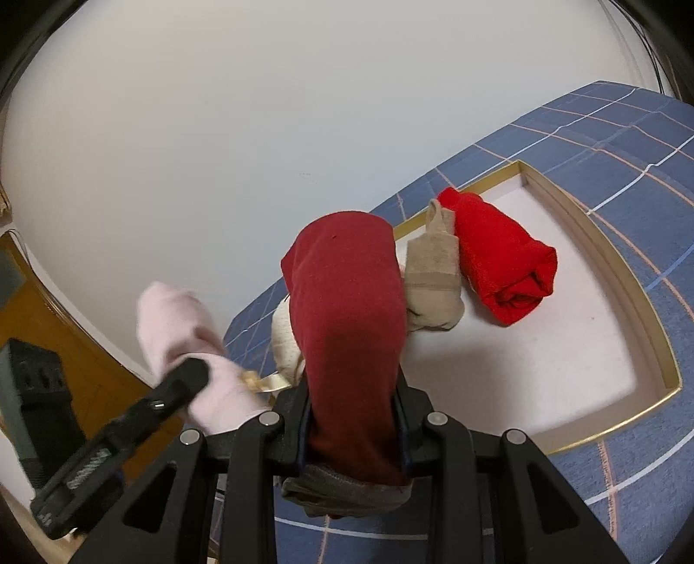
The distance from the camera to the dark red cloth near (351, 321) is 8.7 centimeters.
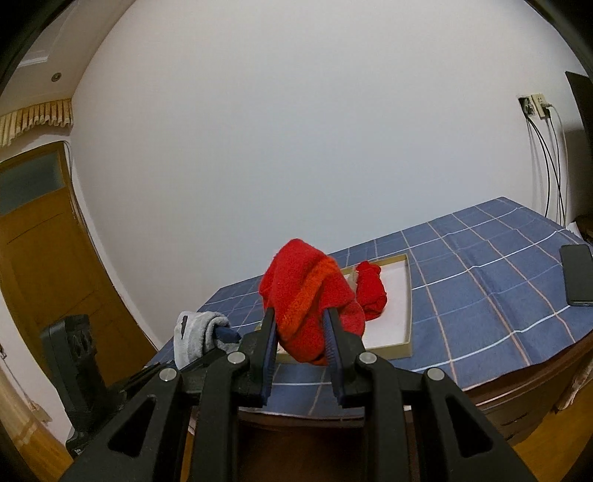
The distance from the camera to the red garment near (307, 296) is 12.3 centimeters.
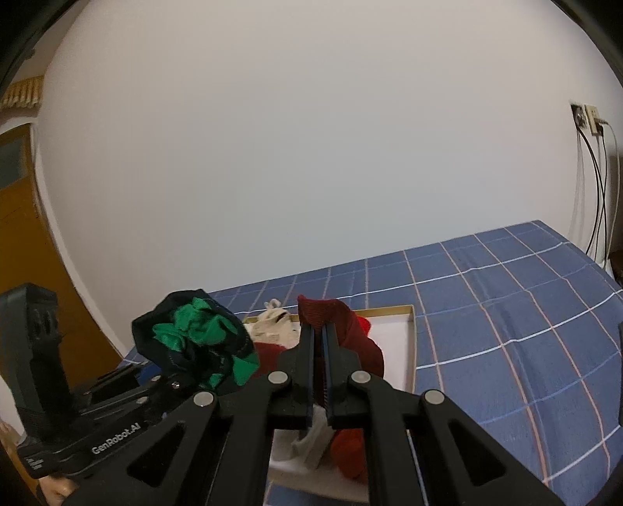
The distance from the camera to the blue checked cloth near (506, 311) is 27.4 centimeters.
